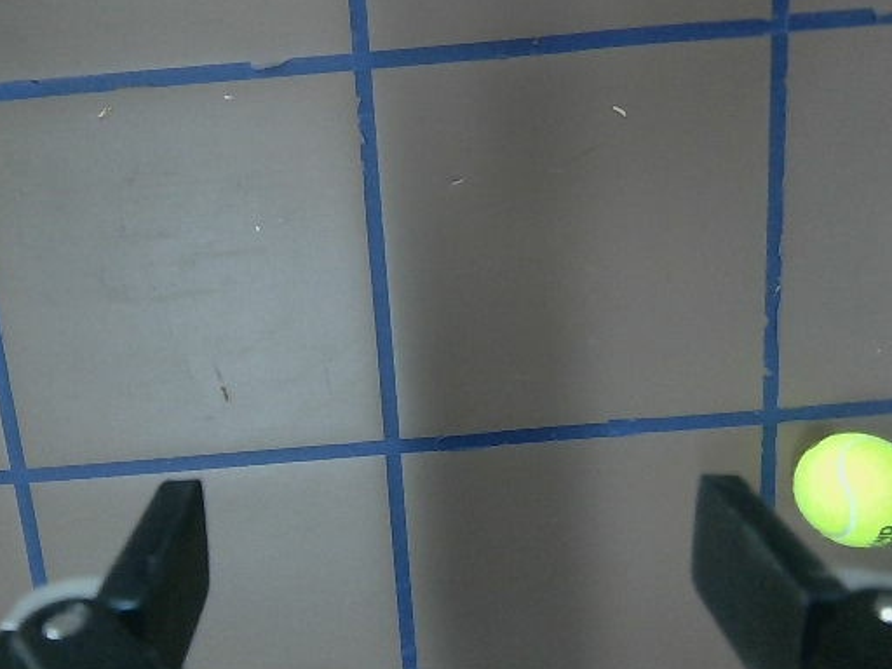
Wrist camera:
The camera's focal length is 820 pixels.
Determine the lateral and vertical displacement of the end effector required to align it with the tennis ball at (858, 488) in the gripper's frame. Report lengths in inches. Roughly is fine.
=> You'd move 10 inches right and 5 inches down.
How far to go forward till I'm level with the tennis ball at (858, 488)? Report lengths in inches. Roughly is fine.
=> Around 11 inches to go.
